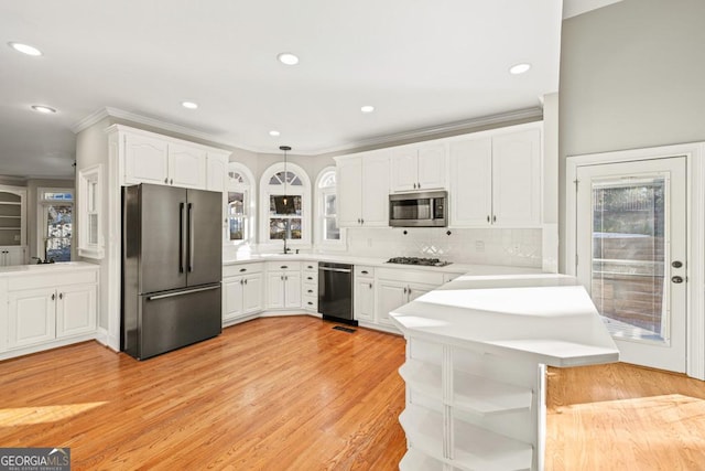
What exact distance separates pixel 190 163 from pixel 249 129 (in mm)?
876

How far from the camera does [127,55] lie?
2488mm

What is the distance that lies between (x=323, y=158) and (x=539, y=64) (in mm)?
3431

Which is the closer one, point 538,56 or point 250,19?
point 250,19

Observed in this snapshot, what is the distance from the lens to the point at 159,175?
374 centimetres

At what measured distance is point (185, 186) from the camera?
13.0 feet

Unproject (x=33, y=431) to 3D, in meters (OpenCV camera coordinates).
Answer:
(-2.09, 1.29, 2.13)

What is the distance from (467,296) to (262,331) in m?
3.03

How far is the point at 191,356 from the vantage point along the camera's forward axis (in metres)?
3.36

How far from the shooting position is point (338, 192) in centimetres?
485

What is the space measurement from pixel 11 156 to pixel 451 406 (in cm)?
829

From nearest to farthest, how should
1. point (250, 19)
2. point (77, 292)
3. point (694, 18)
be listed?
point (250, 19), point (694, 18), point (77, 292)

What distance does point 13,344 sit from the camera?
10.8ft

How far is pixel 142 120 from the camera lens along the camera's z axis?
12.5ft

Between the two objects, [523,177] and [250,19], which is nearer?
[250,19]

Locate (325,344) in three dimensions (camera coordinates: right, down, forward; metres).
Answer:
(-0.31, 1.24, 3.68)

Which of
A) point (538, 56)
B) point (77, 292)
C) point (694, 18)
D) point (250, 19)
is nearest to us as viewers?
point (250, 19)

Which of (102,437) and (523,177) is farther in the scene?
(523,177)

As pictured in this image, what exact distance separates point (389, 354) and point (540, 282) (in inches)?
65.5

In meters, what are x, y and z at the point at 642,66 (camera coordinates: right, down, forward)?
(2.81, -1.63, 3.14)

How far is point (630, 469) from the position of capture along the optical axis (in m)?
1.79

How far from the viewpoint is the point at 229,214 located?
4961 millimetres

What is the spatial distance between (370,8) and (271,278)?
3.70 m
